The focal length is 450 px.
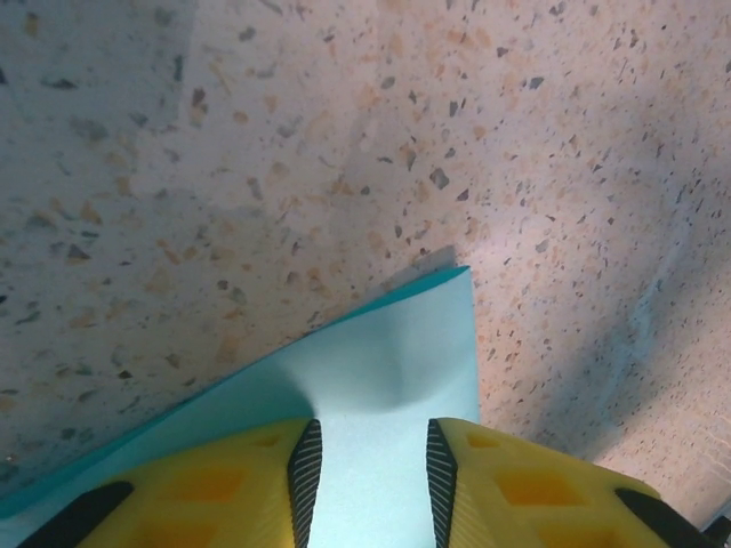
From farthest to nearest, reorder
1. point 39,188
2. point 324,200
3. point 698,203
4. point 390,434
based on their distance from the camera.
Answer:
point 698,203
point 390,434
point 324,200
point 39,188

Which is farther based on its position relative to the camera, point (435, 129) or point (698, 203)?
point (698, 203)

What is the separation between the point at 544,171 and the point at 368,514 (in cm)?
9.5

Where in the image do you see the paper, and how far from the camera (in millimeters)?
(388, 365), 97 millimeters

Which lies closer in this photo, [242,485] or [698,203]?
[242,485]

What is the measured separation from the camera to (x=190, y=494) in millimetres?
62

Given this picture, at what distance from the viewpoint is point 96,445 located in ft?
0.228

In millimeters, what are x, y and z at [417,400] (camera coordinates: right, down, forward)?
(12, 30, 106)

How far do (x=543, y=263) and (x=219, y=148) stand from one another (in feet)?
0.275

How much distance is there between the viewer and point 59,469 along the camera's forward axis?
0.068m

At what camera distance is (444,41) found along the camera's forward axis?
0.074m

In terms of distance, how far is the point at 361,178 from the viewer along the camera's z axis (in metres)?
0.076

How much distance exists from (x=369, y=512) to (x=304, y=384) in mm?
51

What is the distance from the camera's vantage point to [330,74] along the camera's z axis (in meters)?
0.066

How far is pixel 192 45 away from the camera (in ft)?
0.183

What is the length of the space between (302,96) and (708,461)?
37.1 centimetres

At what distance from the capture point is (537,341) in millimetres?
125

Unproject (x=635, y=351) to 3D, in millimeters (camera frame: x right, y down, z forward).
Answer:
(100, 29, 164)
